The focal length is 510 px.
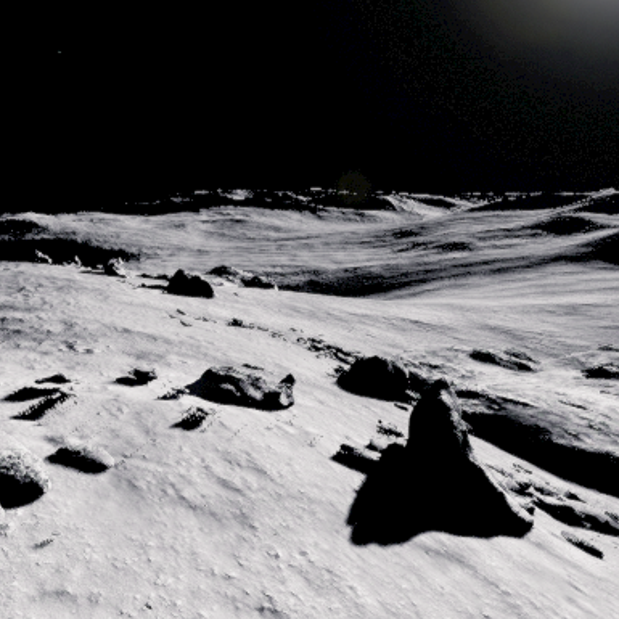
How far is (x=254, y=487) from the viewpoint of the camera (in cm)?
1088

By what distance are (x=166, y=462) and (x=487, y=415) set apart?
18.9 m

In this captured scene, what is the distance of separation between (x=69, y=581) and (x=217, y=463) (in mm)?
4486

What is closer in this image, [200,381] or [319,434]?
[319,434]

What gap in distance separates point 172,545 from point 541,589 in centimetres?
700

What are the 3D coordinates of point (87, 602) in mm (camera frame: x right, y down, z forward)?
(-2936, 3830, 6892)

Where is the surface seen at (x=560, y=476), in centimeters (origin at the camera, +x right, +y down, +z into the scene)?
(979, 652, 2144)

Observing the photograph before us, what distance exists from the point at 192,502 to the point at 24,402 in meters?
6.24

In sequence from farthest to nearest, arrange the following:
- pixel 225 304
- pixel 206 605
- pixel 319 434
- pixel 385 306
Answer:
pixel 385 306 → pixel 225 304 → pixel 319 434 → pixel 206 605

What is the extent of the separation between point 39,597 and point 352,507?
20.7 ft

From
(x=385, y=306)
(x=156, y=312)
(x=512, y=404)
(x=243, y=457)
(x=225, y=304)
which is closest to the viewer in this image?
(x=243, y=457)

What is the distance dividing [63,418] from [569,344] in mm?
53316

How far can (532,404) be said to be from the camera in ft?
87.1

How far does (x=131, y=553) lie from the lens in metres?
7.97

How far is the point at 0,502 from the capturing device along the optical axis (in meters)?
8.30

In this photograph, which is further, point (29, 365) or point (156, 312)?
point (156, 312)

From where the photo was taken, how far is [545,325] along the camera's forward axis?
63942mm

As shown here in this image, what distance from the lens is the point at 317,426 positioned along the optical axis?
16.1 meters

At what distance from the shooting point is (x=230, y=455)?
39.3 feet

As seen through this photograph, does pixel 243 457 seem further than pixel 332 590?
Yes

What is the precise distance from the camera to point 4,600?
6560 mm

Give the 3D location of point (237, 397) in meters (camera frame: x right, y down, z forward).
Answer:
(-2.33, 2.77, 16.37)

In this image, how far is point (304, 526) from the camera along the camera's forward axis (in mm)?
10052
